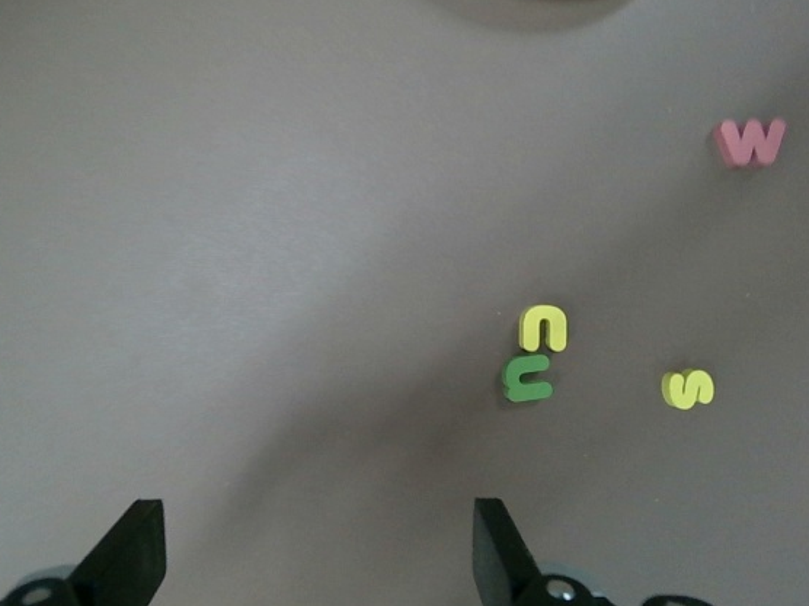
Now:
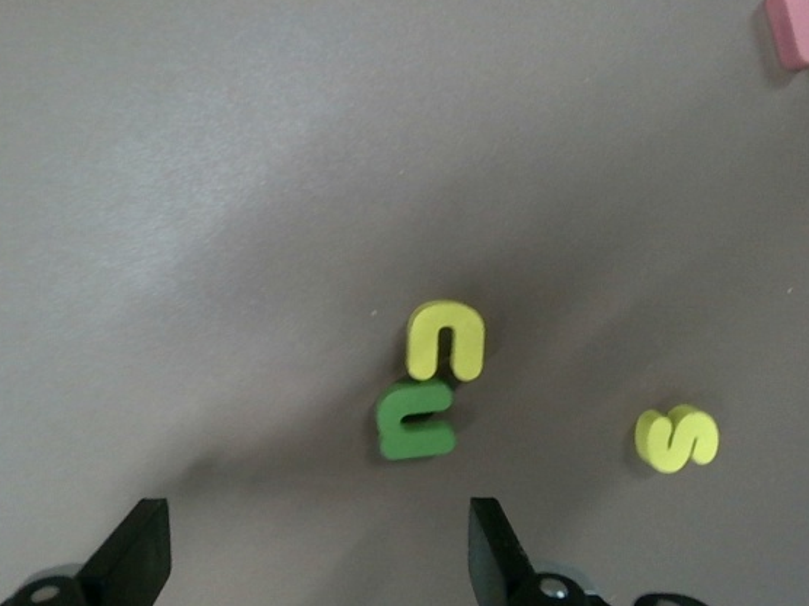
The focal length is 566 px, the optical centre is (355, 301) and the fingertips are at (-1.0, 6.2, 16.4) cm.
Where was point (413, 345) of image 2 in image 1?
[524, 330]
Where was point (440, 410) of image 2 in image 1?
[542, 370]
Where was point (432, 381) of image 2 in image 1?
[537, 352]
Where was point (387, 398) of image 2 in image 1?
[510, 364]
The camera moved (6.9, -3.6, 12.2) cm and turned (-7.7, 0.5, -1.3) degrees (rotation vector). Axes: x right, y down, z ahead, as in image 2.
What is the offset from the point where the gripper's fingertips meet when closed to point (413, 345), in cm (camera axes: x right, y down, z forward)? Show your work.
Match in image 1: (524, 330)
Lens distortion: small
Corrected for the turn = (524, 330) rotated by (7.7, -0.5, 1.3) degrees = (519, 258)
Parallax in x = 519 - 413 = 106 px
Pixels from centre = 519 - 355 = 164 px
Depth = (focal length × move right - pixels from centre × move ahead) / parallax = (566 × 6.9 - 164 × 12.2) / 106 = (3905.4 - 2000.8) / 106 = 1904.6 / 106 = 18.0 cm
Right of the camera = (x - centre x) × depth / focal length = (413 - 355) × 18.0 / 566 = 1.8 cm
Down from the camera = (y - centre y) × depth / focal length = (345 - 301) × 18.0 / 566 = 1.4 cm
Offset = (right, down, depth) - fingertips = (1.8, 1.4, 18.0) - (-1.0, 6.2, 16.4) = (2.8, -4.8, 1.6) cm
Between the fingers? no
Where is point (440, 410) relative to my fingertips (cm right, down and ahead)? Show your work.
Match in image 1: (542, 370)
Lens distortion: small
Corrected for the turn = (542, 370) rotated by (7.7, -0.5, 1.3) degrees = (534, 298)
Parallax in y = 298 - 410 = -112 px
Pixels from centre = 298 - 301 = -3 px
Depth = (focal length × move down - pixels from centre × move ahead) / parallax = (566 × (-3.6) - (-3) × 12.2) / (-112) = (-2037.6 - (-36.6)) / (-112) = -2001 / (-112) = 17.9 cm
Right of the camera = (x - centre x) × depth / focal length = (440 - 355) × 17.9 / 566 = 2.7 cm
Down from the camera = (y - centre y) × depth / focal length = (410 - 301) × 17.9 / 566 = 3.4 cm
Offset = (right, down, depth) - fingertips = (2.7, 3.4, 17.9) - (-1.0, 6.2, 16.4) = (3.7, -2.8, 1.5) cm
Between the fingers? no
